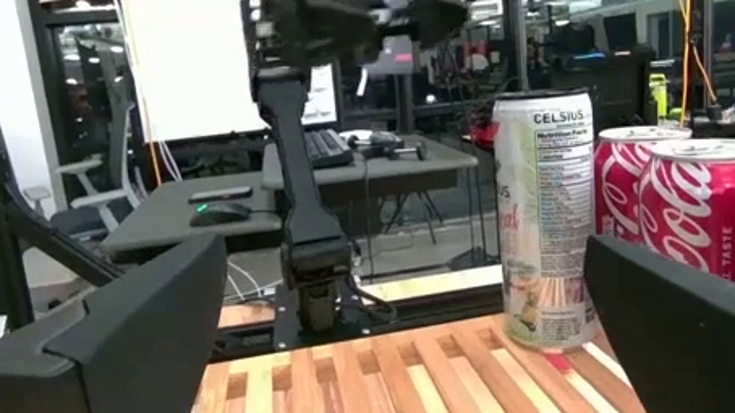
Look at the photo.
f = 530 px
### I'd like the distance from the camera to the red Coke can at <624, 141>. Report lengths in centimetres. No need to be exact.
33 centimetres

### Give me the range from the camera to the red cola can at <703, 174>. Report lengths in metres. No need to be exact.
0.25 metres

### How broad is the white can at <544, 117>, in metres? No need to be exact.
0.05 metres

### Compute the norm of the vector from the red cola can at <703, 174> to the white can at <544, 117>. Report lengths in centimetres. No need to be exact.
8 centimetres

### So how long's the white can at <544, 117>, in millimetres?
157 millimetres

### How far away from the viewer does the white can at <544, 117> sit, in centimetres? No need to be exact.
30 centimetres

